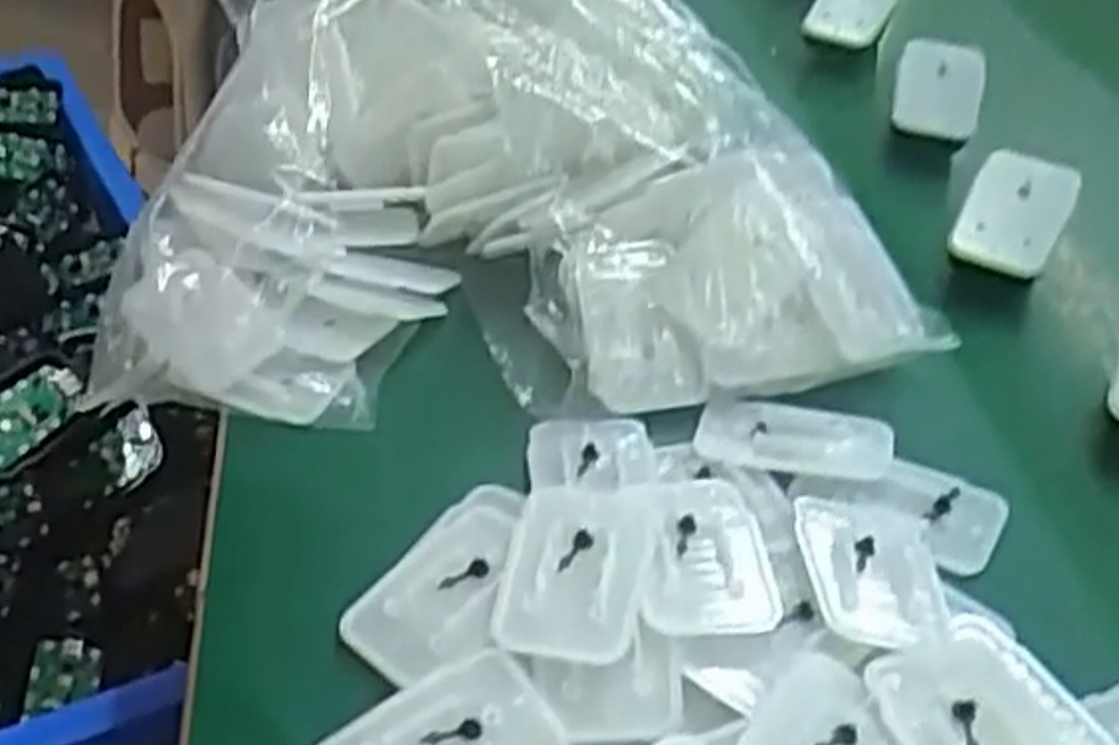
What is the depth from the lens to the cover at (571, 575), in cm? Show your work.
Edges: (573, 487), (573, 662)
True span across the view: about 5.5 cm
Span in the image = 662 - 487 = 175 px
Focal length: about 1240 px
Distance from the camera = focal length * true span / span in the image = 1240 * 5.5 / 175 = 39.0 cm
